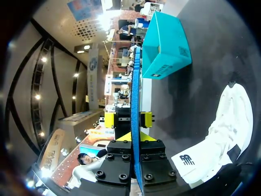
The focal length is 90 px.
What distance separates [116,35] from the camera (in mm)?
4571

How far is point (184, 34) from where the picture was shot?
0.843 feet

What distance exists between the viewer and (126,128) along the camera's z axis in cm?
21.1

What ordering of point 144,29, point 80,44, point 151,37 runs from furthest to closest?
point 80,44, point 144,29, point 151,37

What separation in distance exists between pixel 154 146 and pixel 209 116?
0.234 metres

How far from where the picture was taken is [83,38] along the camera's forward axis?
410.8cm

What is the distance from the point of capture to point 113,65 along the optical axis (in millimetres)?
6171

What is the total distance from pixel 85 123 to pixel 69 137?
1.680m

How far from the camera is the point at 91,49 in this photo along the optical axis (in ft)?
16.667

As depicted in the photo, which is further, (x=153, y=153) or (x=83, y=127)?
(x=83, y=127)

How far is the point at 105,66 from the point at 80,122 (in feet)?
15.347

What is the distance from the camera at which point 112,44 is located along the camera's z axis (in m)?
5.058

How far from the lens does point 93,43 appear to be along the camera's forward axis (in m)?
4.737

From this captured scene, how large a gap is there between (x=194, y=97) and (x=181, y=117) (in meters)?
0.120

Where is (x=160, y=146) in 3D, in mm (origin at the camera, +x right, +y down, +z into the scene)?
(23, 45, 73)

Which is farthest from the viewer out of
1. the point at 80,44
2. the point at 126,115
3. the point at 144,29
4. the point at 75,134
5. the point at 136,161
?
the point at 80,44

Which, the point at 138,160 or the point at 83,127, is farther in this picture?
the point at 83,127

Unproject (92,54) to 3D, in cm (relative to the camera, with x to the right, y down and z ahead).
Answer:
(-343.5, -355.3, 531.2)

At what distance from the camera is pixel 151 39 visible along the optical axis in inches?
19.89

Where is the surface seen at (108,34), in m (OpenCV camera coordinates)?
(-1.797, -4.345, 4.221)

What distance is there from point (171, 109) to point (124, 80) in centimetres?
238.5

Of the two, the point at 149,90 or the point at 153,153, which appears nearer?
the point at 153,153

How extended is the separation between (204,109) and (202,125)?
5.2 centimetres
